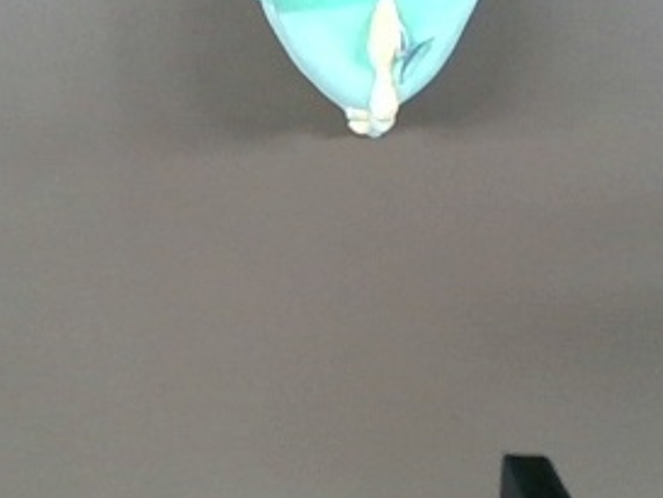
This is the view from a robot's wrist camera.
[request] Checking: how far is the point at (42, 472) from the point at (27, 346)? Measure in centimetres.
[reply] 9.4 centimetres
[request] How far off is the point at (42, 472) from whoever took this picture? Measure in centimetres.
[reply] 68.0 centimetres
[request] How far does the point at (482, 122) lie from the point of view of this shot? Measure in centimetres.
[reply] 61.9 centimetres
